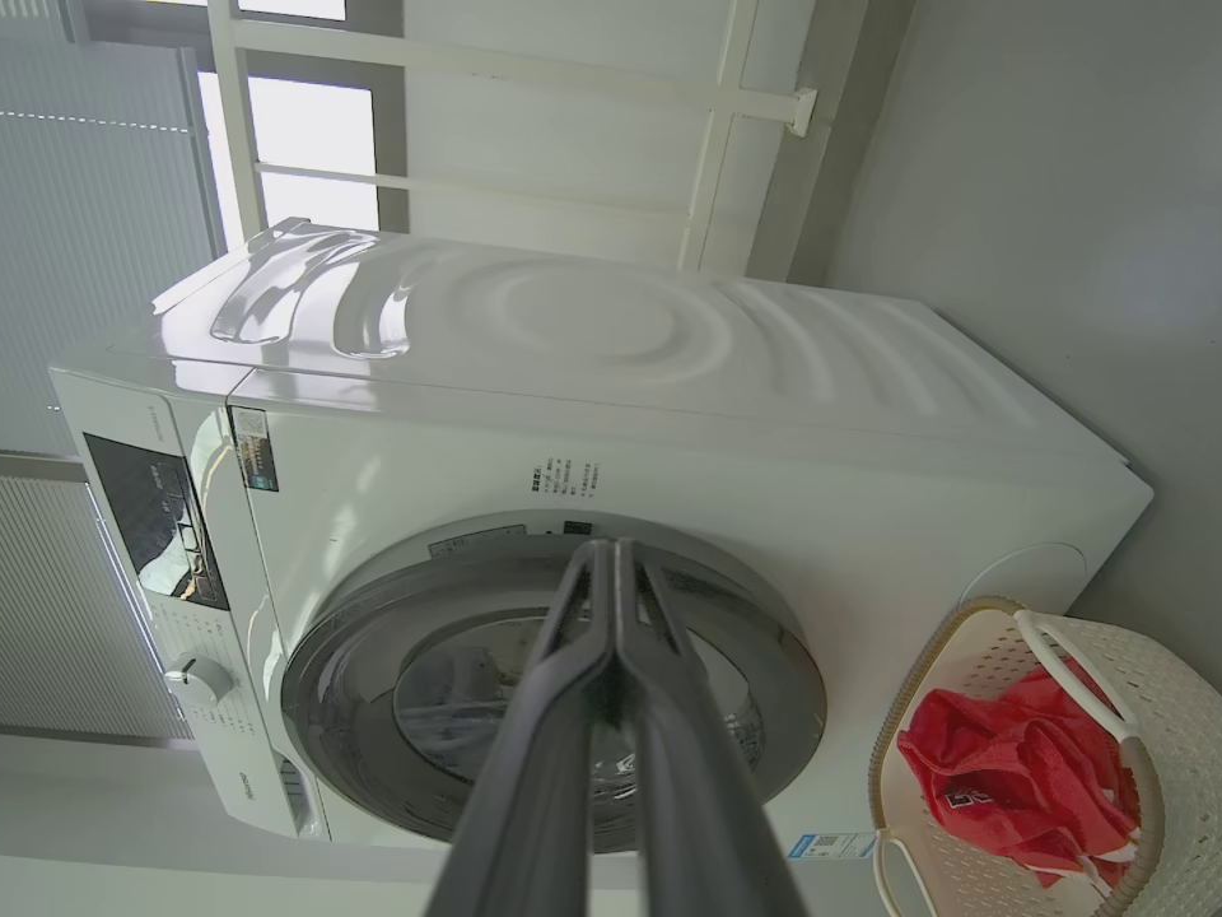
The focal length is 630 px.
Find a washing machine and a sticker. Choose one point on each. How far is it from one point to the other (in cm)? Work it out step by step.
Washing machine: at (387, 412), depth: about 44.9 cm
Sticker: at (246, 418), depth: about 44.1 cm
Difference in the image plane: about 9.8 cm
Depth difference = 44.9 - 44.1 = 0.8 cm
Straight-line distance = sqrt(difference in the image plane^2 + depth difference^2) = sqrt(9.8^2 + 0.8^2) = 9.8 cm
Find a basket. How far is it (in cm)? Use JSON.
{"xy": [1208, 772], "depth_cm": 36.0}
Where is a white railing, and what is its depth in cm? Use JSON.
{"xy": [241, 33], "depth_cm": 105.4}
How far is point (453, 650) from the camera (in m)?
0.558
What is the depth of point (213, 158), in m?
1.412
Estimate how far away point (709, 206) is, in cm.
126.4
